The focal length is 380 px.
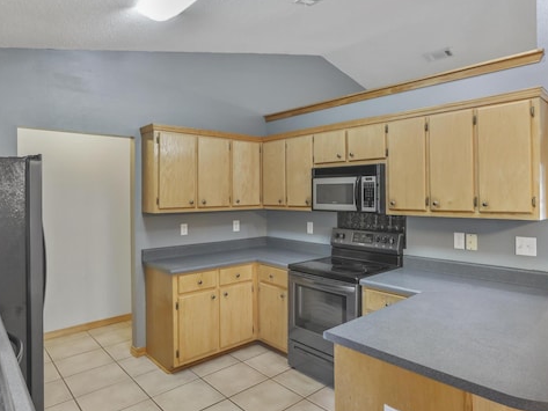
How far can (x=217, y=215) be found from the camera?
411cm

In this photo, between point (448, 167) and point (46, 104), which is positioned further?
point (46, 104)

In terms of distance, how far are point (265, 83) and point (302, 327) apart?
109 inches

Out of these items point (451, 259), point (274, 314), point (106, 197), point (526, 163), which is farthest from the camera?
point (106, 197)

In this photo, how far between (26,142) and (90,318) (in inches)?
78.1

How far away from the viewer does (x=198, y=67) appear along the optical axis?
13.0 feet

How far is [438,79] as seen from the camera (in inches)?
109

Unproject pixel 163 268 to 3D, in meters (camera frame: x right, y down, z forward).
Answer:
(-0.93, 0.54, 3.33)

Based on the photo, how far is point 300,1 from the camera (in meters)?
2.71

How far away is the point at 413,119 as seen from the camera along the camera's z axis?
2679 millimetres

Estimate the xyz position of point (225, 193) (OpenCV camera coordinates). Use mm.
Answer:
(-477, -115, 3834)

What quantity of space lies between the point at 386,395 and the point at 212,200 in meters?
2.62

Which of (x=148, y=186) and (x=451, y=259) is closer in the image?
(x=451, y=259)

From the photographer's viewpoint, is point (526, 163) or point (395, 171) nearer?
point (526, 163)

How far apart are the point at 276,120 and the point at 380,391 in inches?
134

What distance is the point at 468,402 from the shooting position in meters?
1.25

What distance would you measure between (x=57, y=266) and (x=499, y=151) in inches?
169

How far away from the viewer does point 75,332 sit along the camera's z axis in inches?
169

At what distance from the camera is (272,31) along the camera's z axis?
3.37m

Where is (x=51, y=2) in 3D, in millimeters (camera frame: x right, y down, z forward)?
(-1192, -1094, 2144)

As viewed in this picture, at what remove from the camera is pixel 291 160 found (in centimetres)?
375

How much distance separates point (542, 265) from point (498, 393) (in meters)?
1.61

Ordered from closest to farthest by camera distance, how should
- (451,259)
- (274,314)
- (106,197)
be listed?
(451,259)
(274,314)
(106,197)
